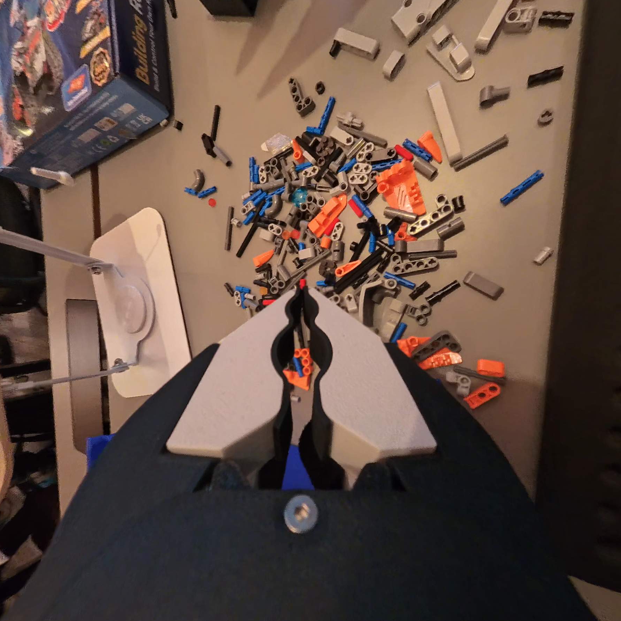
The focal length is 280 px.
distance from camera to the spot at 83,211 (mm)	412
true distance the spot at 83,211 to the spot at 216,403 (mm)	492
viewer distance to the spot at 567,390 (mm)	164
estimated depth of the spot at 328,330 (mm)	101
lens-to-spot at 30,133 distance (mm)	346
the spot at 48,596 depth estimate (mm)	41
camera-to-spot at 273,104 distance (mm)	261
the spot at 216,403 camera depth (mm)	73
